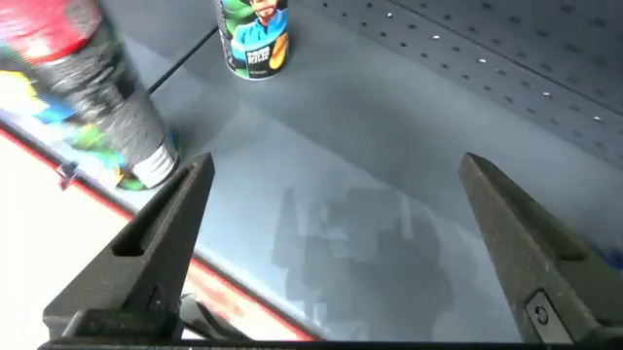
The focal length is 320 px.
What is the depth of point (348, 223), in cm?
28.1
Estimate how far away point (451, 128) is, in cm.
33.3
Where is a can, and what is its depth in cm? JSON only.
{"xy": [251, 19], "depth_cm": 26.8}
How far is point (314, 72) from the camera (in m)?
0.347
